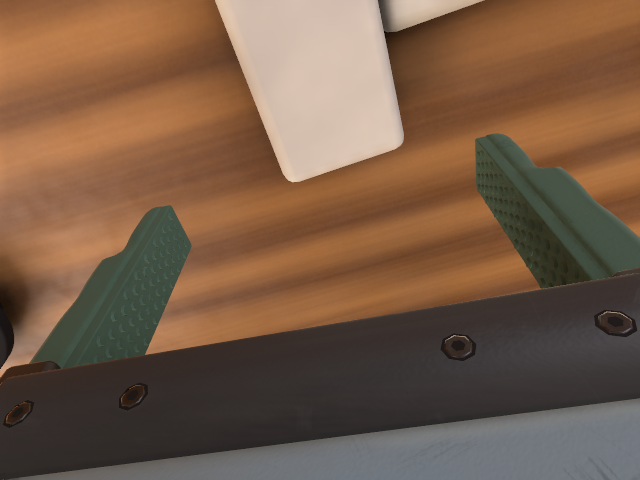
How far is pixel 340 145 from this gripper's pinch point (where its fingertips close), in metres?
0.044

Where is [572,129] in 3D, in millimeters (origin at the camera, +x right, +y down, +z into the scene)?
(147, -65, 240)

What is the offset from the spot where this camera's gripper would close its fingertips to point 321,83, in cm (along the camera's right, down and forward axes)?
(0.0, -4.9, 1.9)

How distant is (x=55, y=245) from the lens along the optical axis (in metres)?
0.240

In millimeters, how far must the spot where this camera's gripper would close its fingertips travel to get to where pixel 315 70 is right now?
55

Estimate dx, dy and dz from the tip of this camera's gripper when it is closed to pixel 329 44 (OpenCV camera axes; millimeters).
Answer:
(3, -61, 11)

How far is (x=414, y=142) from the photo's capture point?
23.3 centimetres

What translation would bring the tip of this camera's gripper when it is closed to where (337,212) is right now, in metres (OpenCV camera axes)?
(0.010, -0.001, 0.099)

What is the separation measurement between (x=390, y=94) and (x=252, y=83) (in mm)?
59

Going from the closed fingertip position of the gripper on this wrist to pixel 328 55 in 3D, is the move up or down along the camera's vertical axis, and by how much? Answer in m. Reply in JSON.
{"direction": "up", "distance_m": 0.058}

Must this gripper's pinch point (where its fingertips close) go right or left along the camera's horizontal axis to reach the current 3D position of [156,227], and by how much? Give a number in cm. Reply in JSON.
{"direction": "left", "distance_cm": 5.6}

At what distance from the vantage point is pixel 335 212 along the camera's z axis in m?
0.251

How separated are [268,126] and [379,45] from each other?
56 millimetres

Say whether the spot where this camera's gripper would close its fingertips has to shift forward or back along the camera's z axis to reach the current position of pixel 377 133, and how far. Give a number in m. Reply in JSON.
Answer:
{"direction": "forward", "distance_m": 0.034}

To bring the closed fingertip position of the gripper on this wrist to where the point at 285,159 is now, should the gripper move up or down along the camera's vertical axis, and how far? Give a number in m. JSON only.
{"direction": "up", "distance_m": 0.020}

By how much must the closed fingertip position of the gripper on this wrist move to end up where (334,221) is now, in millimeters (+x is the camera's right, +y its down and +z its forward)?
(8, 5, 103)

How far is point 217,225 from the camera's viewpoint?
9.68 inches

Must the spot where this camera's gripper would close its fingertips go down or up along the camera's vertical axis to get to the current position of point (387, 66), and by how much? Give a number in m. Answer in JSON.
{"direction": "up", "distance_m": 0.056}

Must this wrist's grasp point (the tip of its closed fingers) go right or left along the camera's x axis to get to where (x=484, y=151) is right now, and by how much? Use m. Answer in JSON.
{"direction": "right", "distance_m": 0.052}

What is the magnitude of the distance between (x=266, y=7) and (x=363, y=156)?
7.3 centimetres
